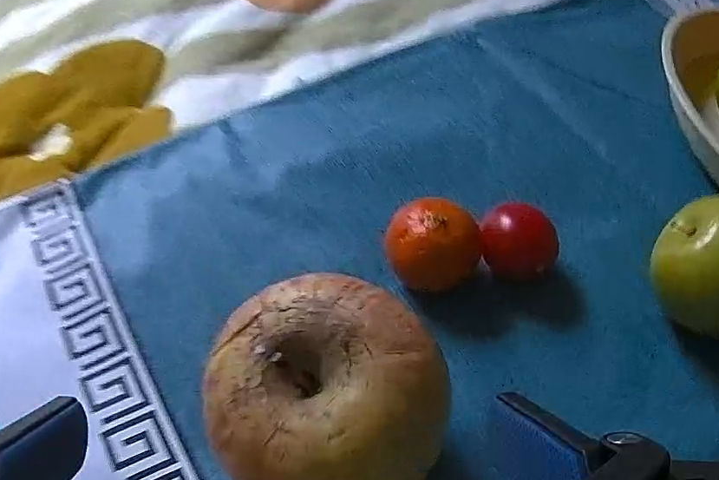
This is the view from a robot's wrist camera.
A gripper closing on the small orange fruit near (x=429, y=239) needs an opening of about 3.6cm.
In the depth comparison of the flower-print quilt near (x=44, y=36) and the bowl, the closer one is the bowl.
The distance from the camera to the small orange fruit near (x=429, y=239) is 22.9cm.
